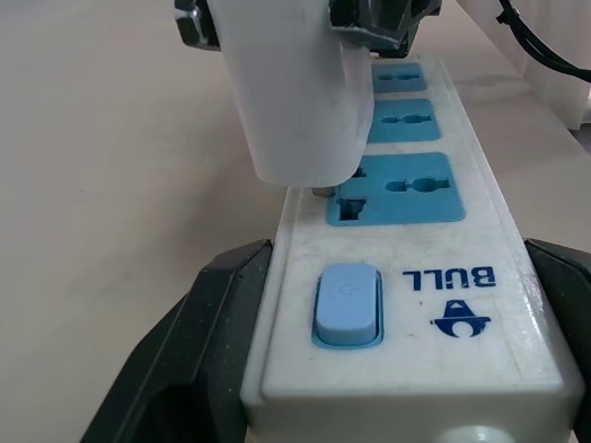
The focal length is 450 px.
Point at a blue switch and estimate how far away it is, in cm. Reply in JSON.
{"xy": [347, 315], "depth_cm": 7.8}
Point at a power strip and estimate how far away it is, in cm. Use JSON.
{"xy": [468, 373], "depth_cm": 7.1}
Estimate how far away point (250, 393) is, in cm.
7.1
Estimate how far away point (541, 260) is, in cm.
9.2
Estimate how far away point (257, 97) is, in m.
0.076
